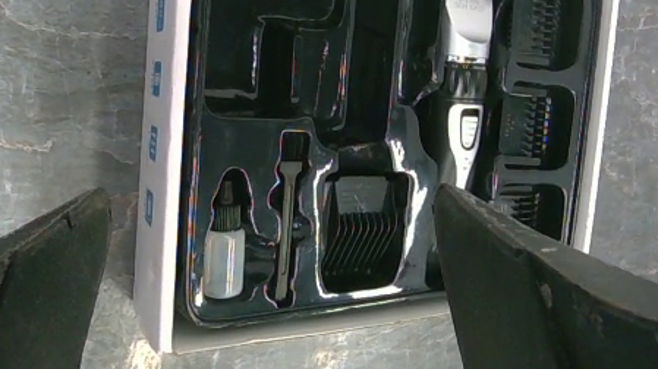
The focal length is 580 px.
Which direction, right or left, would the black-and-silver clipper seen at (462,66) travel in this view if relocated farther from the gripper on the same side? Right
Project the centers of the thin brush seen at (289,214) and the black-and-silver clipper seen at (462,66) onto the image's horizontal axis. Which end of the resulting interval, left or right, comes from the black-and-silver clipper seen at (462,66)? Right
